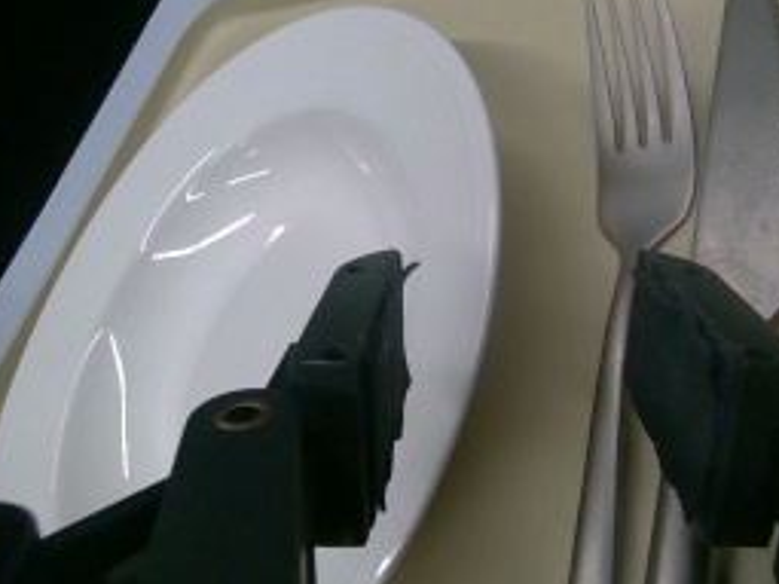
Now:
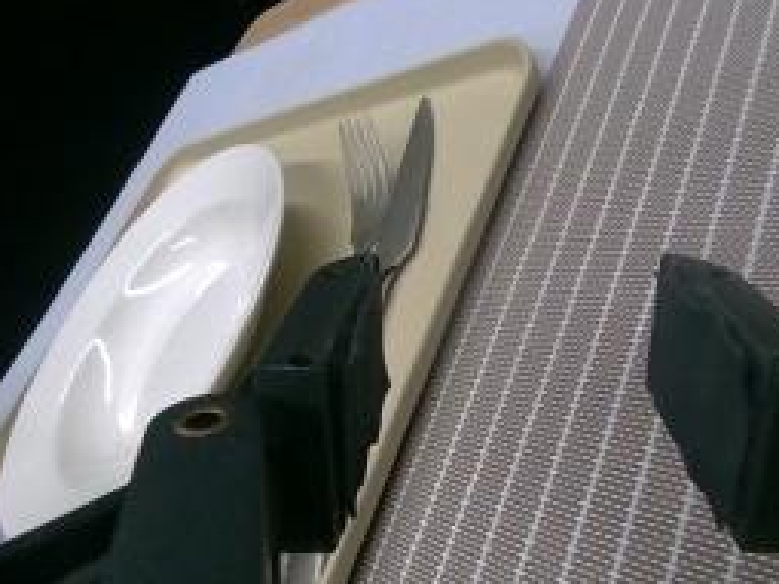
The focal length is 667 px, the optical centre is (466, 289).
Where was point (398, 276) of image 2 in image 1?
hidden
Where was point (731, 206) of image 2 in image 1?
out of view
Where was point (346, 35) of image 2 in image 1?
out of view
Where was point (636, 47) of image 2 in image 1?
out of view
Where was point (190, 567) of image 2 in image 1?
on the gripper
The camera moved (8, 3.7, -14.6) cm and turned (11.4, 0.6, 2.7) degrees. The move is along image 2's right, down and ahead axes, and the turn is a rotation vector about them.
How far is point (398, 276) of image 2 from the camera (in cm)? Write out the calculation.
In image 1: hidden, so can't triangulate
Depth ≈ 25.8 cm
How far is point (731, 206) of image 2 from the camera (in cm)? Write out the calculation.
In image 1: out of view, so can't triangulate
Depth ≈ 18.2 cm
